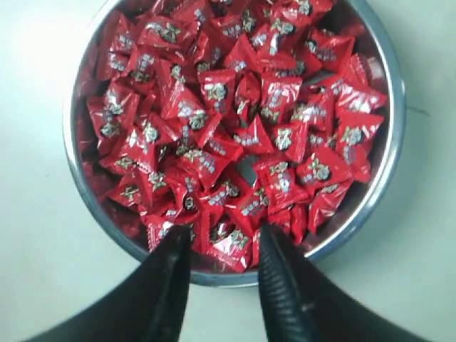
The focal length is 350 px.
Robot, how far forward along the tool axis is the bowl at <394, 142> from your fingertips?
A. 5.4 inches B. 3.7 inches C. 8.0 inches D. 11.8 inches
B. 3.7 inches
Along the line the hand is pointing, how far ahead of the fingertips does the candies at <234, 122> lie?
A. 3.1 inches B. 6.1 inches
B. 6.1 inches
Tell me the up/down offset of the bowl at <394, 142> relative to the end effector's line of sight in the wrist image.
0.3 inches up
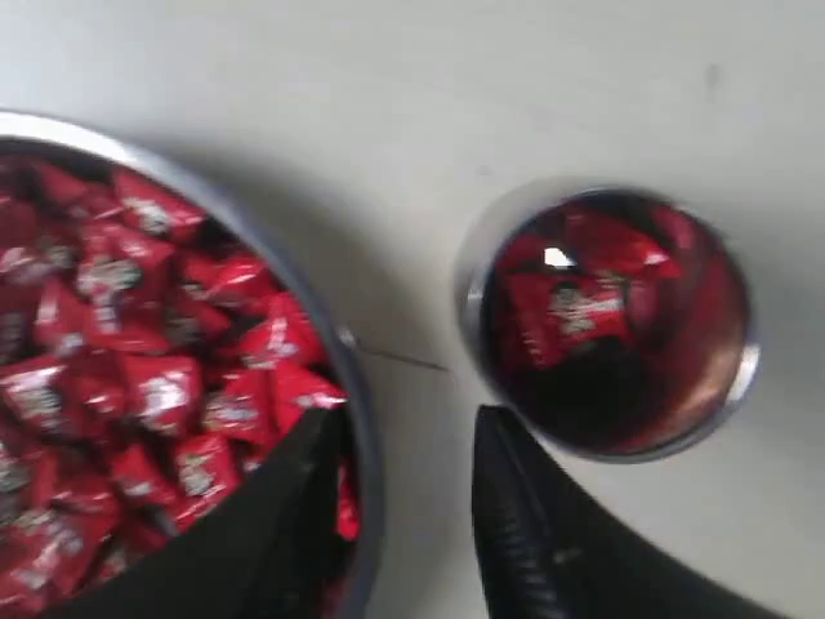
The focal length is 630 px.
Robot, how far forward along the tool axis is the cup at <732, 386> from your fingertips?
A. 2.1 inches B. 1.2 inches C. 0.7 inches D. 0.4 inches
B. 1.2 inches
